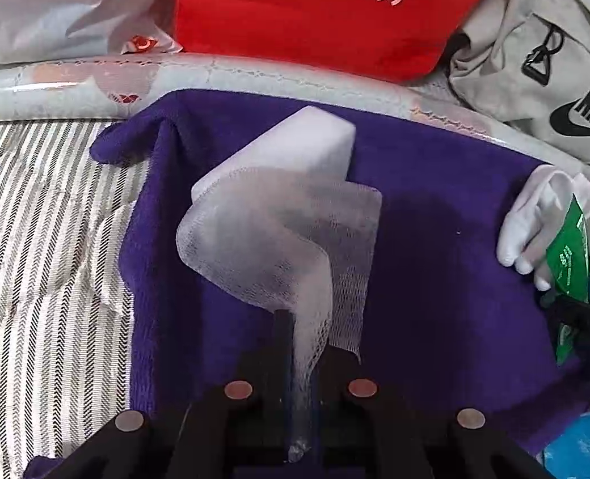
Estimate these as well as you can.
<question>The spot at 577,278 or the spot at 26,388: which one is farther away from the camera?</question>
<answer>The spot at 577,278.</answer>
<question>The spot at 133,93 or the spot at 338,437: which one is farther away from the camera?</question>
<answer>The spot at 133,93.</answer>
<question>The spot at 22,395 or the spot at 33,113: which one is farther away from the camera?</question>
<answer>The spot at 33,113.</answer>
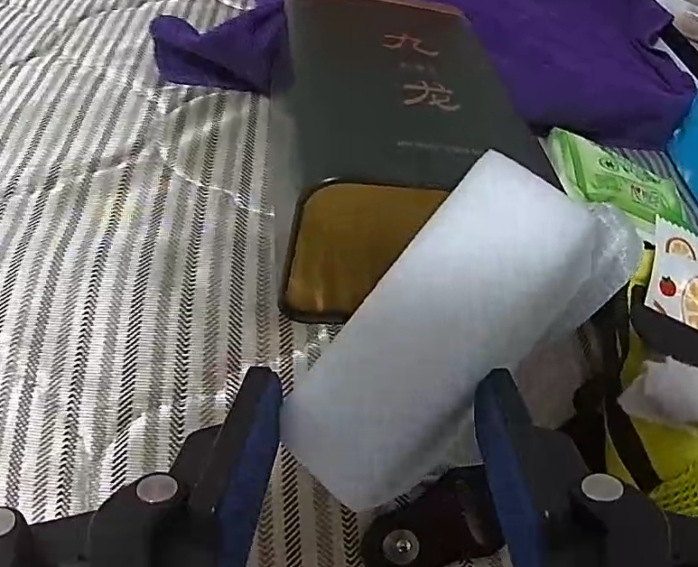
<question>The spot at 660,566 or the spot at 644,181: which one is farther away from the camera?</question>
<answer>The spot at 644,181.</answer>
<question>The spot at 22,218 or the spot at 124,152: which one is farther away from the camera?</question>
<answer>The spot at 124,152.</answer>
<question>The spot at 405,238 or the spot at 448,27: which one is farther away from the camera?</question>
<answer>The spot at 448,27.</answer>
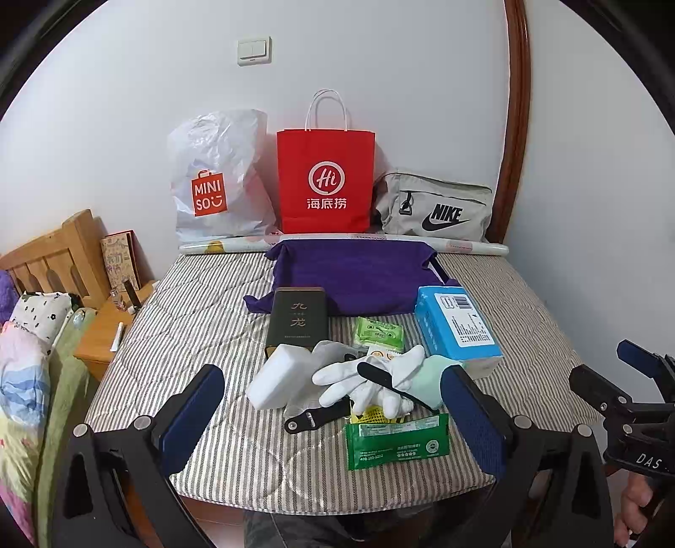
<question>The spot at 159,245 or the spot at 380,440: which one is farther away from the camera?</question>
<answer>The spot at 159,245.</answer>
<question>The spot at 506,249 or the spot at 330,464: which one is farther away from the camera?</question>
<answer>The spot at 506,249.</answer>
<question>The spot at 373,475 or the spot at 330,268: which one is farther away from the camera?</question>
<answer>The spot at 330,268.</answer>
